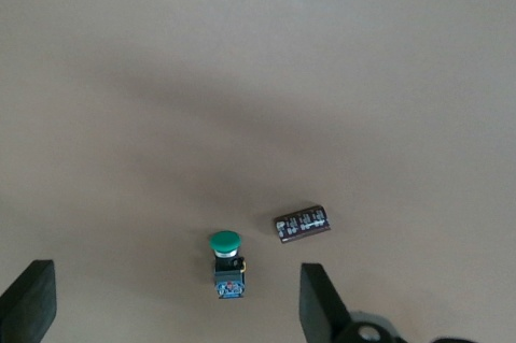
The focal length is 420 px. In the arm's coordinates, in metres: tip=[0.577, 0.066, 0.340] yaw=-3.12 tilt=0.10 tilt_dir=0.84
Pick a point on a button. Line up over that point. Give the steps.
Button: pixel (226, 267)
Going straight down, the gripper lands at: (216, 118)
Error right in the picture: about 0.010 m
Error up in the picture: about -0.182 m
Picture right, in the arm's axes = (cos(yaw), sin(yaw)) = (cos(-3.12), sin(-3.12)) = (-1.000, -0.022)
Picture up, in the arm's axes = (-sin(yaw), cos(yaw)) = (0.022, -1.000)
Move = error right * picture right + error up * picture up = 0.010 * (-1.000, -0.022) + (-0.182) * (0.022, -1.000) = (-0.014, 0.182) m
Target = tip + move = (0.577, 0.066) + (-0.014, 0.182) = (0.563, 0.248) m
Distance to move = sqrt((-0.014)^2 + 0.182^2) = 0.183 m
Lined up already (within 0.02 m)? 0.183 >= 0.02, so no
